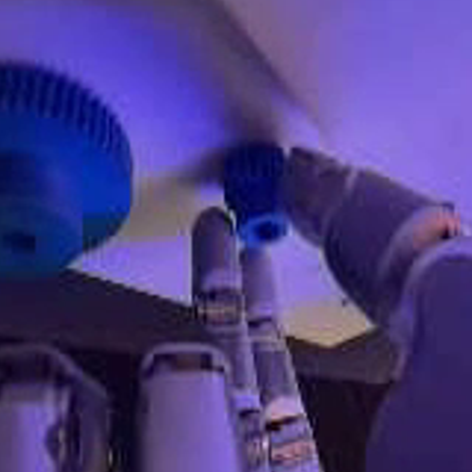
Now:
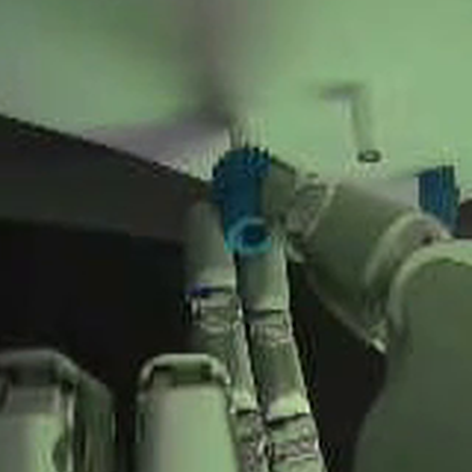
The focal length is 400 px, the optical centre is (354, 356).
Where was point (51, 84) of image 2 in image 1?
[156, 271]
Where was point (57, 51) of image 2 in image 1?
[166, 256]
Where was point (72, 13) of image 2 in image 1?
[181, 240]
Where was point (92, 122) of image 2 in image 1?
[172, 291]
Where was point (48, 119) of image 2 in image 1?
[145, 289]
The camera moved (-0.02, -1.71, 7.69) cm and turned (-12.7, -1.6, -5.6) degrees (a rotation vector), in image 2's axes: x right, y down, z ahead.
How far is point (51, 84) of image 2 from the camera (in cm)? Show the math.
Match in image 1: (156, 271)
Lens distortion: too large to triangulate
Estimated depth: about 7.6 cm
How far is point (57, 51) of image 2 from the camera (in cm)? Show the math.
Match in image 1: (166, 256)
Lens distortion: too large to triangulate
Estimated depth: about 6.7 cm
